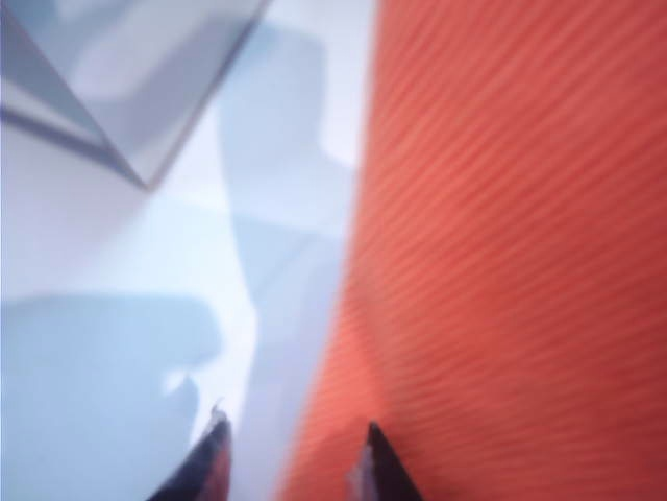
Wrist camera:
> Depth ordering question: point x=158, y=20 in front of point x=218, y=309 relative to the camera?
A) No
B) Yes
B
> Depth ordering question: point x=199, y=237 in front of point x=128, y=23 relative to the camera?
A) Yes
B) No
B
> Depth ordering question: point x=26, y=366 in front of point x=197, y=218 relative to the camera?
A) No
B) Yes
B
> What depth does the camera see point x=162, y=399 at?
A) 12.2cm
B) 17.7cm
B
